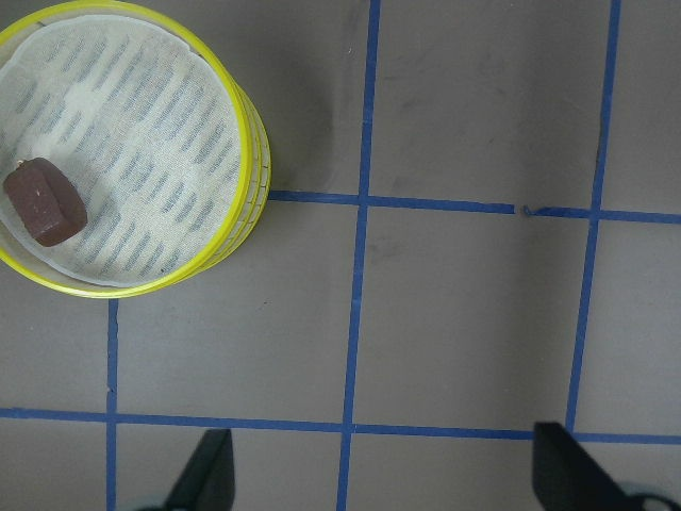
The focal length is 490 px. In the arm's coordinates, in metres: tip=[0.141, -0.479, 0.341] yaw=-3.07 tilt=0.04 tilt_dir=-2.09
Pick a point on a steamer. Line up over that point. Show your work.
Steamer: pixel (133, 149)
Spot straight below the gripper: (347, 293)
Offset right in the picture ≈ -0.174 m
Offset up in the picture ≈ 0.133 m
Picture right, in the arm's axes = (cos(yaw), sin(yaw)) = (cos(-3.07), sin(-3.07)) = (-0.997, -0.072)
Picture up, in the arm's axes = (-sin(yaw), cos(yaw)) = (0.072, -0.997)
Move = offset right × picture right + offset up × picture up = -0.174 × (-0.997, -0.072) + 0.133 × (0.072, -0.997) = (0.183, -0.120) m
Target = tip + move = (0.141, -0.479) + (0.183, -0.120) = (0.324, -0.599) m
Distance to move = √(0.183² + (-0.120)²) = 0.219 m
Lined up already (within 0.02 m)? 0.219 ≥ 0.02, so no
